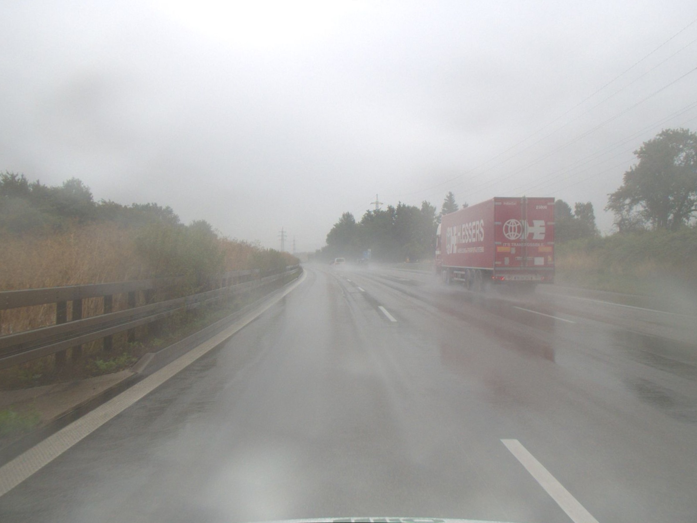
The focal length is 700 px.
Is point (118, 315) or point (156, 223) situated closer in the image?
point (118, 315)

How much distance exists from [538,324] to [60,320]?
73.6 ft

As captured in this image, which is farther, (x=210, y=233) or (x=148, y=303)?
(x=210, y=233)

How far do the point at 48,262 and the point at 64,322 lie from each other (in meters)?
0.87

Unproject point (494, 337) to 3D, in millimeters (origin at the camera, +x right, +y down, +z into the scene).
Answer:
(5939, 2954, 28566)

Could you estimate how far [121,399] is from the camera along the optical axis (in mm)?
7795

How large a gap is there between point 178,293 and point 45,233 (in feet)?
13.1

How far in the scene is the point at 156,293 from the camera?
1393 cm

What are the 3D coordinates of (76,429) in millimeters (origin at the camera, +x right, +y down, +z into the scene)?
(-2495, 1465, 6468)

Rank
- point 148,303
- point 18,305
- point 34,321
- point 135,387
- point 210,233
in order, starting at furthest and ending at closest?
point 210,233 > point 148,303 > point 34,321 > point 135,387 > point 18,305

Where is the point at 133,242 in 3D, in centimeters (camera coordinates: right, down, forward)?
(-420, -35, 1380)

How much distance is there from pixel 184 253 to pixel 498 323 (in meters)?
16.4

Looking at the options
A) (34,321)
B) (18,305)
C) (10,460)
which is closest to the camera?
(10,460)

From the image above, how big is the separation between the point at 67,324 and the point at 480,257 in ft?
71.2

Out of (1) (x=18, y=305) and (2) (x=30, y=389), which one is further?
(2) (x=30, y=389)

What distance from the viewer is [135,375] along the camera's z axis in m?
9.53

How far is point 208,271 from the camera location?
16.7 meters

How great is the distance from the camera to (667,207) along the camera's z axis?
3018 inches

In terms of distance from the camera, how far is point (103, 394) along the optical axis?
873 centimetres

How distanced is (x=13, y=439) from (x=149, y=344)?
6.40 m

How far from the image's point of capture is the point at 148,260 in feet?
44.8

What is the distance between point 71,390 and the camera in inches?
341

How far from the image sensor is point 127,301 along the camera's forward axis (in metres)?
12.7
